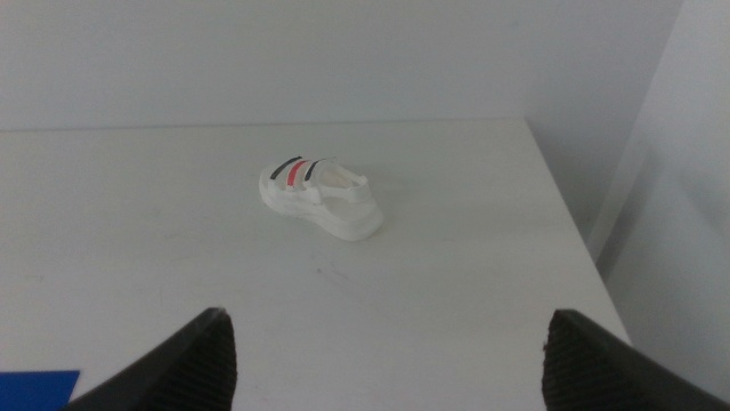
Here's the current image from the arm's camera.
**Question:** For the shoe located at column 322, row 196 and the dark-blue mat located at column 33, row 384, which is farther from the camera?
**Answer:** the shoe

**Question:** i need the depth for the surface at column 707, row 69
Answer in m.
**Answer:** 0.504 metres

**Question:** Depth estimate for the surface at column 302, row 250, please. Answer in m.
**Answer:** 0.456 metres

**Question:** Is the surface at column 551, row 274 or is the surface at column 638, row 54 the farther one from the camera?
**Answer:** the surface at column 638, row 54

